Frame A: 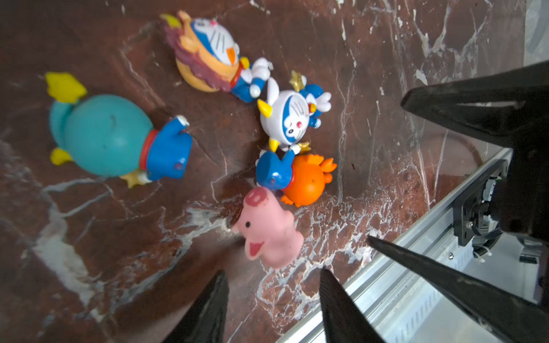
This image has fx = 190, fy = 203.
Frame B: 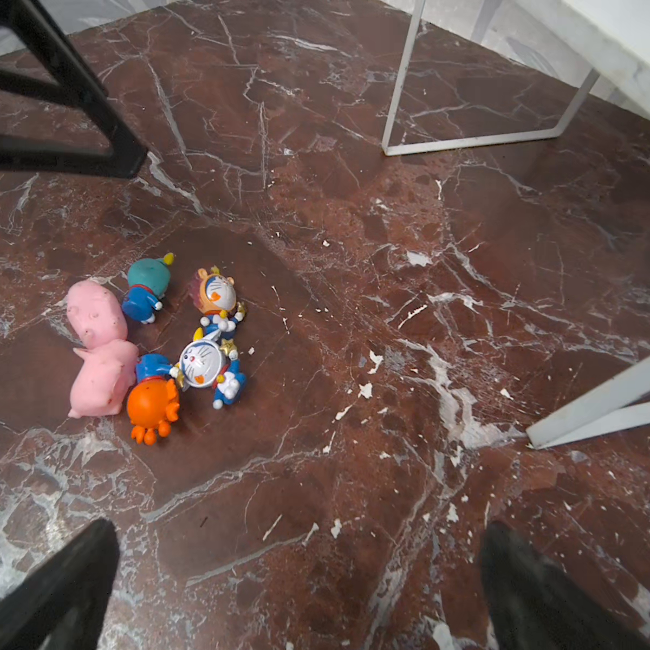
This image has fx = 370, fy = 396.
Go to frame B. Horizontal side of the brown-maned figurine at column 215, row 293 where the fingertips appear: right
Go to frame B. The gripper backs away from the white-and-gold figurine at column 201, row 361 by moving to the right.
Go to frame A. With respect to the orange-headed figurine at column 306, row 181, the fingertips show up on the left side of the frame.
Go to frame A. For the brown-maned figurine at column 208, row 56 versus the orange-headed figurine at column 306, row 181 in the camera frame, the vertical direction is up.
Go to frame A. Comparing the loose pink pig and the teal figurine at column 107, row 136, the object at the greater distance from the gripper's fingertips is the teal figurine.
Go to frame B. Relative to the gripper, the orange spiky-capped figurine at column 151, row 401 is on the left.
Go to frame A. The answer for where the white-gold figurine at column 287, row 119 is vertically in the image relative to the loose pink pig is up.
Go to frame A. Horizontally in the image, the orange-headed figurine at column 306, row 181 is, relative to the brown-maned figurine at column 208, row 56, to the right.
